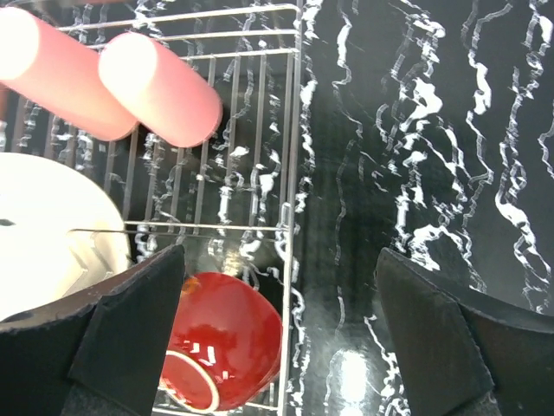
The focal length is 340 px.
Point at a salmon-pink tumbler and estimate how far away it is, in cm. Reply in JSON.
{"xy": [53, 69], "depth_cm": 28.4}
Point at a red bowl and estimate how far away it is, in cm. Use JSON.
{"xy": [223, 350], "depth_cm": 25.1}
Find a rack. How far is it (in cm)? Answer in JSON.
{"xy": [220, 199], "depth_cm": 38.4}
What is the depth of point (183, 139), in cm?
35.1
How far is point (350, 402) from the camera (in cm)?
33.1
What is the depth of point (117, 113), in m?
0.358
